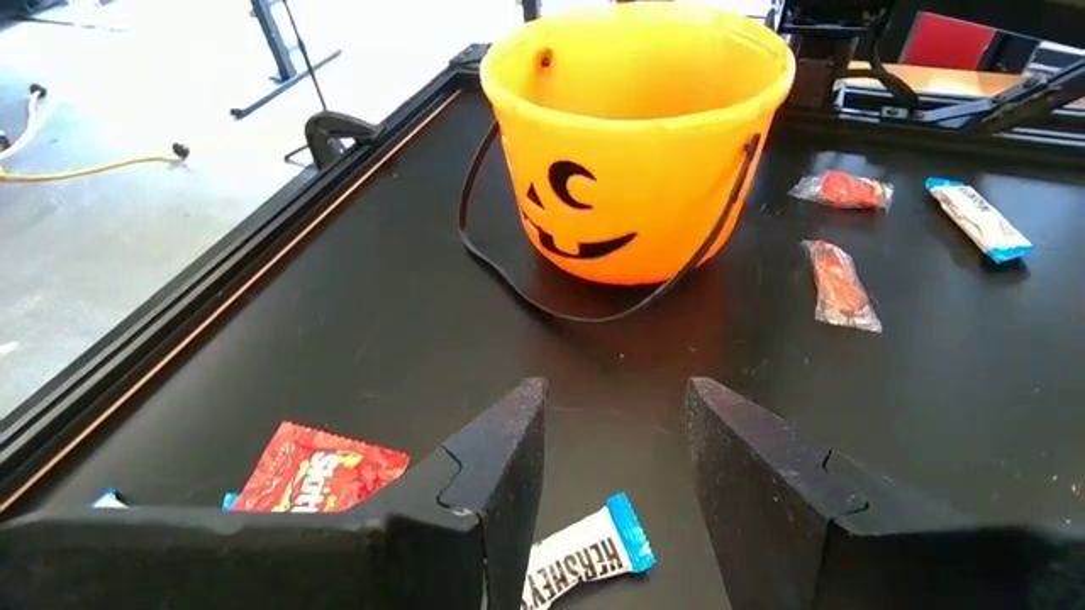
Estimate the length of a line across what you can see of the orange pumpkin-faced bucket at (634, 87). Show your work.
Actual span ≈ 15.6 cm
Edges: (510, 177), (784, 97)
Span in pixels = sqrt((784 - 510)^2 + (177 - 97)^2) = 285 px
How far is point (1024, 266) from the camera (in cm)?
36.6
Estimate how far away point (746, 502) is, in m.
0.074
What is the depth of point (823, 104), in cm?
48.7
